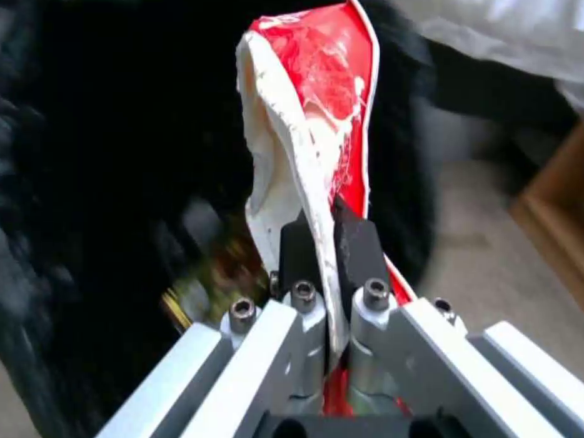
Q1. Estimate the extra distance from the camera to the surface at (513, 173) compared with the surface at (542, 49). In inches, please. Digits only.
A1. 21.3

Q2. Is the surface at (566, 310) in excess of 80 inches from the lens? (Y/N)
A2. N

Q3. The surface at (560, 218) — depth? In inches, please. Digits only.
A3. 37.4

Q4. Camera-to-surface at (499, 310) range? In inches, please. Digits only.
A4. 28.3

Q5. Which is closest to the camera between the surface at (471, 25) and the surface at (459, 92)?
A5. surface at (471, 25)

